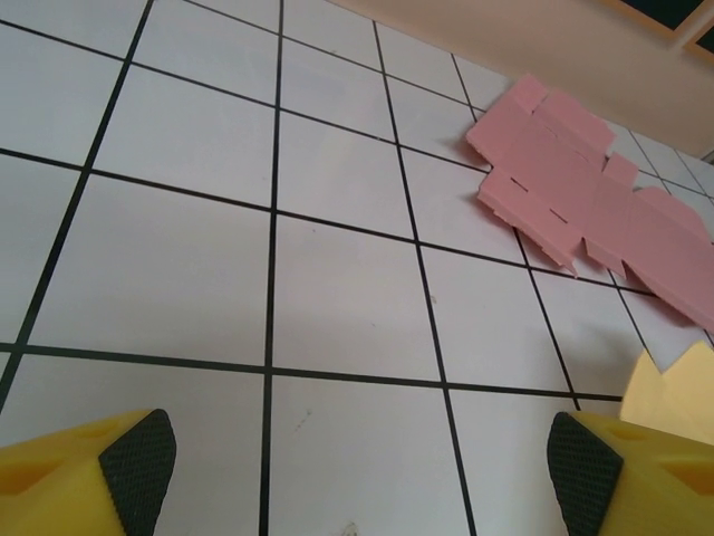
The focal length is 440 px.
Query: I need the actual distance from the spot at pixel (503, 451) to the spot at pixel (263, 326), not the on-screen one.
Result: Around 14.5 cm.
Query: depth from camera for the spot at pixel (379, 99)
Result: That's 38.5 cm.
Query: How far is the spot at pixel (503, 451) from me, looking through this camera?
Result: Estimated at 23.8 cm.
